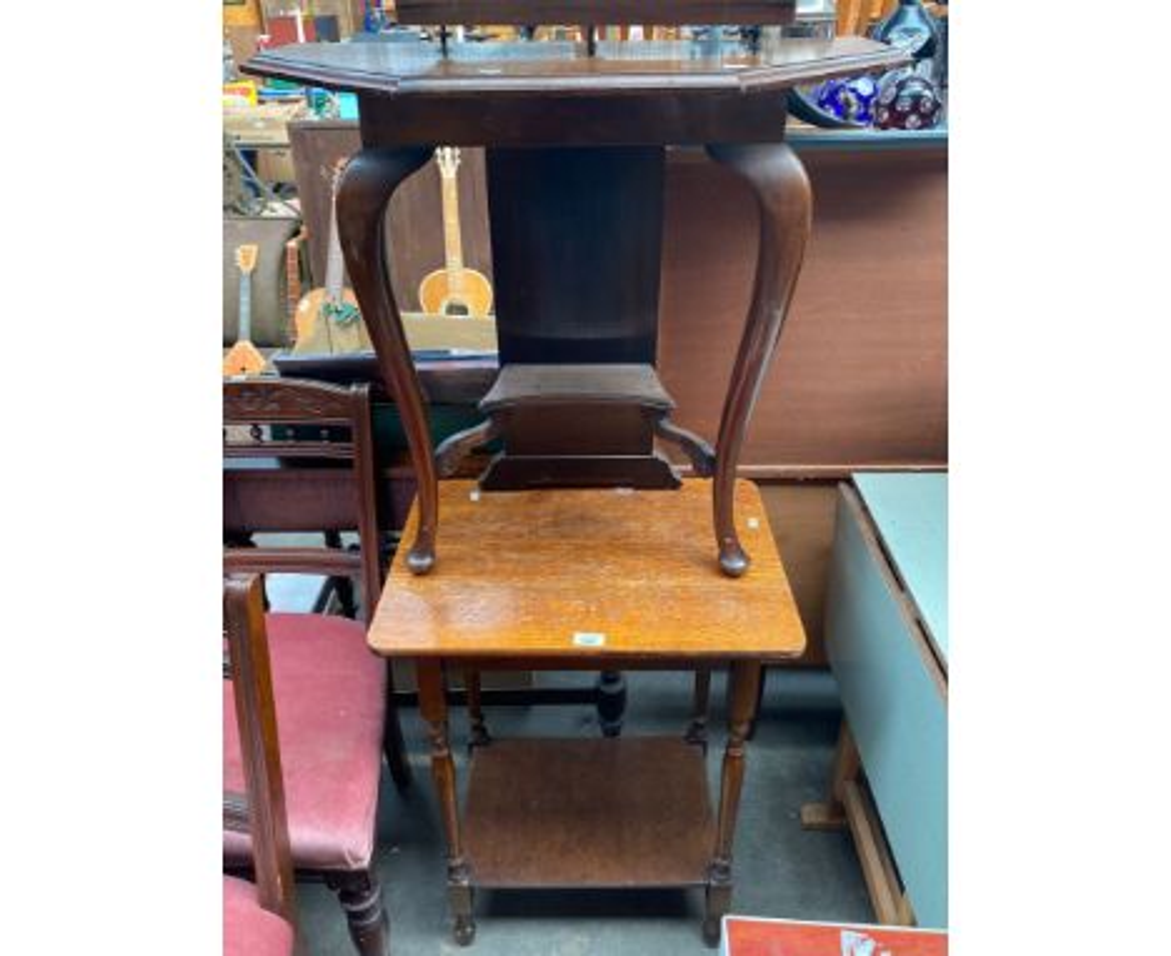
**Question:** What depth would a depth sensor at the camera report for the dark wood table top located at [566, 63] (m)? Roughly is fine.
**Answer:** 1.5 meters

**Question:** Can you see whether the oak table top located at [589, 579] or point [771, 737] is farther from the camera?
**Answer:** point [771, 737]

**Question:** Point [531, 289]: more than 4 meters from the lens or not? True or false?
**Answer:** false

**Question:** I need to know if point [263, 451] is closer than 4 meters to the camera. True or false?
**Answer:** true

